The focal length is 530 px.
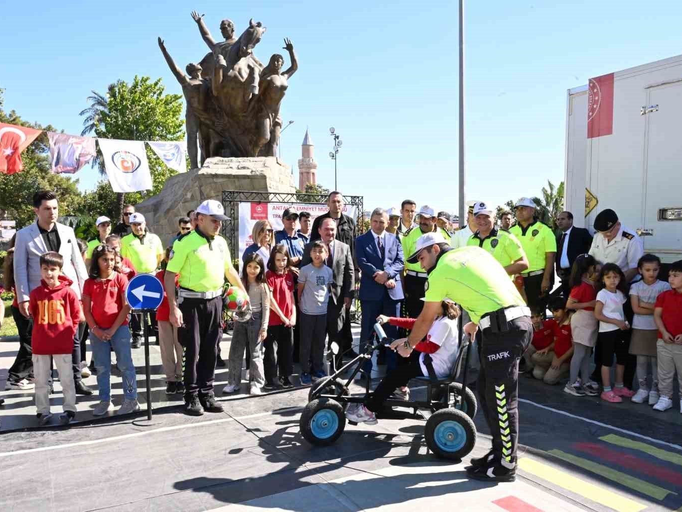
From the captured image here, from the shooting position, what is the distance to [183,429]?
4704 mm

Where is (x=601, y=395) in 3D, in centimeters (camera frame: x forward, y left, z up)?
(560, -283, -151)

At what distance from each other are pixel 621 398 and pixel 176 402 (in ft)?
15.5

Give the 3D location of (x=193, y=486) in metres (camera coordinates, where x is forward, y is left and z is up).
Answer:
(3.57, 0.99, -1.55)

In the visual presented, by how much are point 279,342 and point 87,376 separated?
2.51m

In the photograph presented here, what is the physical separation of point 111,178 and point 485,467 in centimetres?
1091

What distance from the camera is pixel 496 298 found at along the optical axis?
365 cm

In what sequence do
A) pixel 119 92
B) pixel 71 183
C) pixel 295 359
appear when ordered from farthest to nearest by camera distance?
pixel 71 183
pixel 119 92
pixel 295 359

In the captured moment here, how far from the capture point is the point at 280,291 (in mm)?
6028

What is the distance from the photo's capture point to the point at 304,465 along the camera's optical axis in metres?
3.89

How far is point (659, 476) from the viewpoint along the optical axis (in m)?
3.68

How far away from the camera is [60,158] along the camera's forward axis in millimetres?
12807

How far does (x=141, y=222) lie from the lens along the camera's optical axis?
25.0 ft

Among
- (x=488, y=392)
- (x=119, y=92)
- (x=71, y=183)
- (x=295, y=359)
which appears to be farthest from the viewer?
(x=71, y=183)

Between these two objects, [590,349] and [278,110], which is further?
[278,110]

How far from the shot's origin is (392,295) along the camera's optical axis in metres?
6.24

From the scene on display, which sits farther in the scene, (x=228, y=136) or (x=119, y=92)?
(x=119, y=92)

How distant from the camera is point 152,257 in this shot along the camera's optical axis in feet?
25.5

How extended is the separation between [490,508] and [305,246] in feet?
12.1

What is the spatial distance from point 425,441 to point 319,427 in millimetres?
847

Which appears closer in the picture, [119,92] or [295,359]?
[295,359]

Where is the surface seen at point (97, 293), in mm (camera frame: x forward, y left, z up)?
(5105, 2327, -355)

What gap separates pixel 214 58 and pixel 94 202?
35.4 meters
